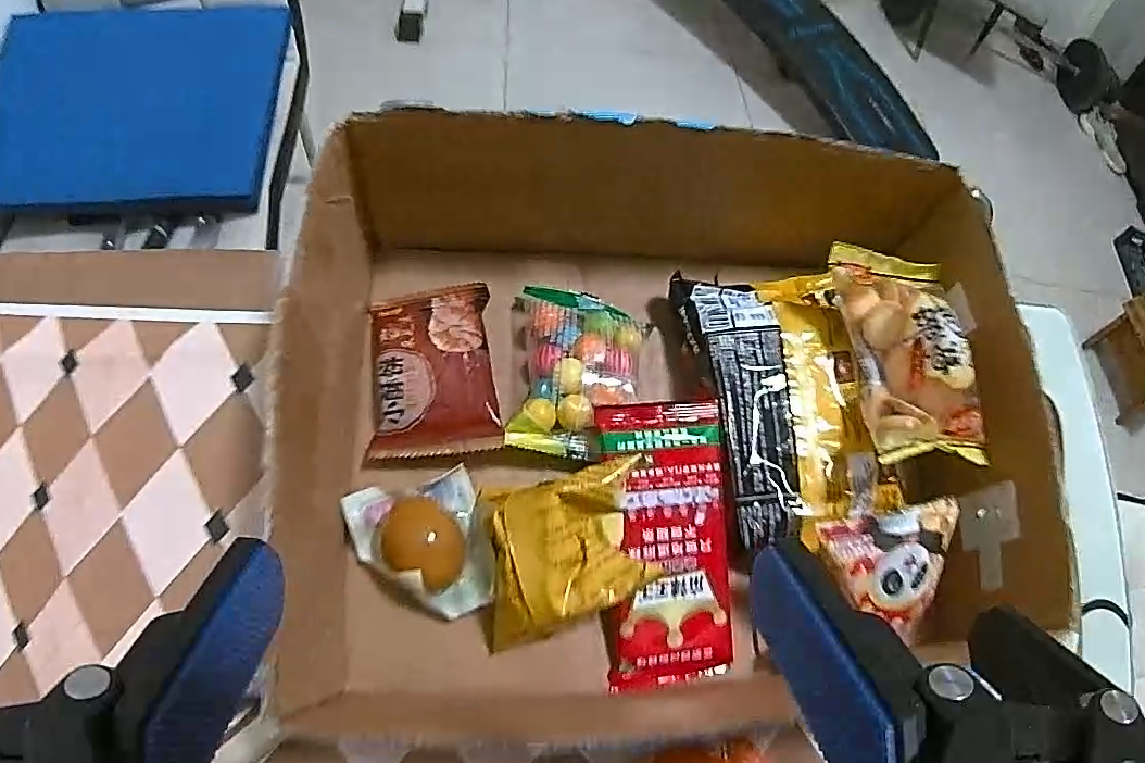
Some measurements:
Cutting the photo along a vertical line between the brown-red packet at (x=428, y=338) and the red packet at (x=669, y=633), which half, right or left, would the brown-red packet at (x=428, y=338) end up in? Answer: Left.
If the photo is rotated 180 degrees, on which side of the red packet at (x=669, y=633) does the brown-red packet at (x=428, y=338) appear, left or right? Answer: Right.
